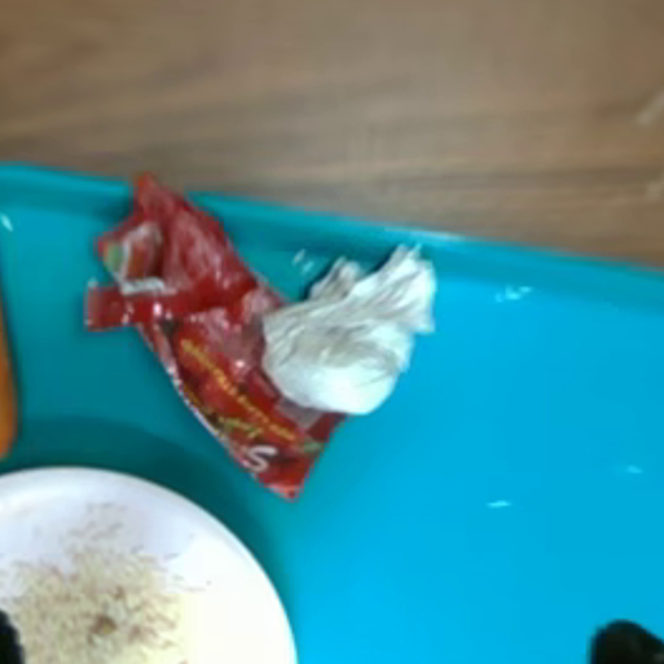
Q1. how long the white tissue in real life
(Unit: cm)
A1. 8

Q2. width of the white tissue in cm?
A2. 5

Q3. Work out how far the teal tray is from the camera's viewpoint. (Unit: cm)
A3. 37

